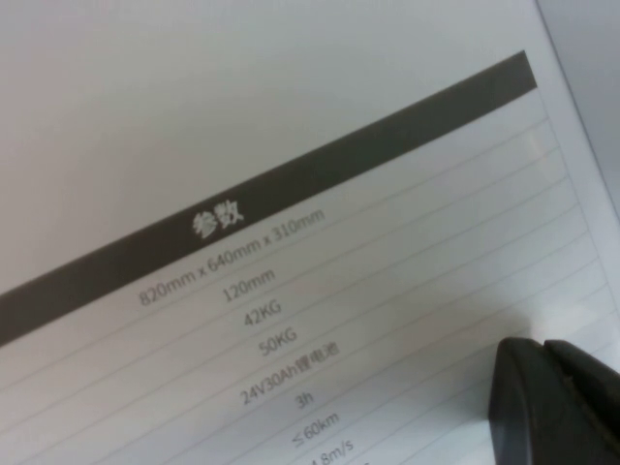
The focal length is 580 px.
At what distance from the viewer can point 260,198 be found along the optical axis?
0.130 meters

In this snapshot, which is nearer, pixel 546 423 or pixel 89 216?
pixel 546 423

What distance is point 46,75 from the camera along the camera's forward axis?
0.400 feet

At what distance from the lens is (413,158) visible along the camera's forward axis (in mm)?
139

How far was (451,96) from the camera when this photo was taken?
0.466ft

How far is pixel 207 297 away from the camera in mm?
128

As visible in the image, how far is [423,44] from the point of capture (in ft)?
0.462

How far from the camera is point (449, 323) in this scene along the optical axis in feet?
0.466

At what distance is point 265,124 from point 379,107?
0.027 m

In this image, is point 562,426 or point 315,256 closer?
point 562,426

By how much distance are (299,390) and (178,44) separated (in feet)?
0.267

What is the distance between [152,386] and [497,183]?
94mm

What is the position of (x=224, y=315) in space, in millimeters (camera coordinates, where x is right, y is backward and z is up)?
(-18, -129, -17)

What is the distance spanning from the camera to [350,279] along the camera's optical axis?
0.444 ft

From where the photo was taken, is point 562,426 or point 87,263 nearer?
point 562,426

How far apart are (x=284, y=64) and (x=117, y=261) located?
0.057 m

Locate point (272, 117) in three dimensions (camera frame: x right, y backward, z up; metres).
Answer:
(-0.008, -0.131, 0.027)

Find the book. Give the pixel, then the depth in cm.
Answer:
[291, 291], 13.2 cm
